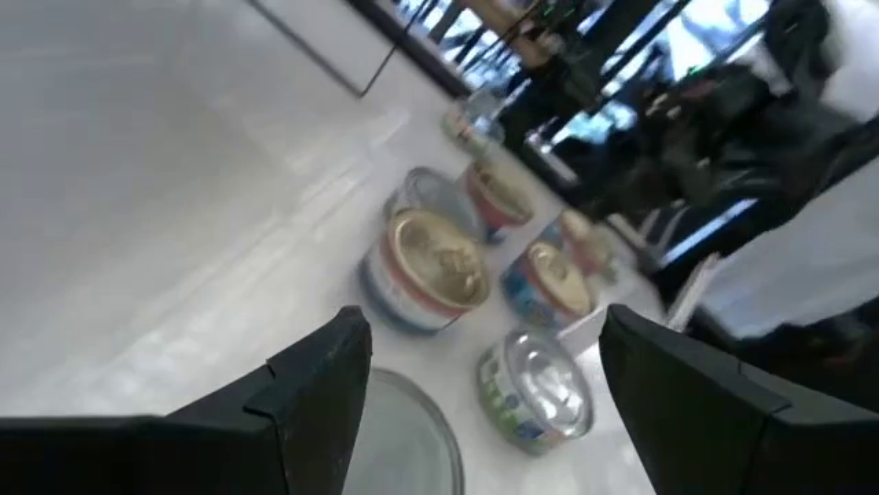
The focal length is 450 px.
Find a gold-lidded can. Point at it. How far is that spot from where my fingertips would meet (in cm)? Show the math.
Where the fingertips would meet: at (484, 329), depth ~ 11.0 cm
Gold-lidded can: at (426, 272), depth ~ 28.2 cm
Ahead = object depth - fingertip depth = 28.2 - 11.0 = 17.2 cm
Right of the fingertips ~ -2.1 cm
Down from the fingertips ~ -0.6 cm
Total distance = sqrt(ahead**2 + right**2 + down**2) = sqrt(17.2**2 + (-2.1)**2 + (-0.6)**2) = 17.3 cm
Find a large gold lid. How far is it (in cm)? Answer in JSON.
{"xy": [499, 184], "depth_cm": 45.7}
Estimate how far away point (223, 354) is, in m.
0.212
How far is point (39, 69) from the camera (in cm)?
24.7
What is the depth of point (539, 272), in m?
0.391
